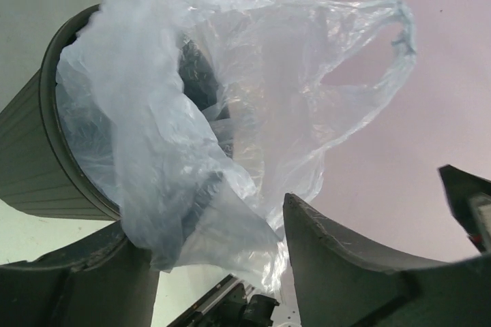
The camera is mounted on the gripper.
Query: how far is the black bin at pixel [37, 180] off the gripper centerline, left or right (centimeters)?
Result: Left: 18.9 cm
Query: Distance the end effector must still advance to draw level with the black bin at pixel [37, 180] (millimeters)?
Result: About 92 mm
